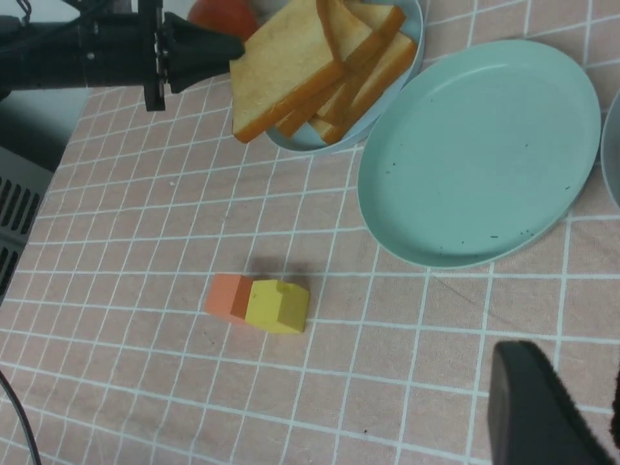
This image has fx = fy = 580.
What is the depth value of the surface at 376,429?
Answer:
40.0 centimeters
I'd like the distance from the camera to the surface at 77,365.
Answer:
65.2 centimeters
How far off is the surface at 461,164 from the surface at 72,246?
Answer:
53.6 centimeters
Need the camera-distance difference: the surface at 333,21 minus the surface at 461,164.
Answer:
7.4 centimeters
Camera-to-surface at 72,246 range?
Answer:
76.9 centimeters
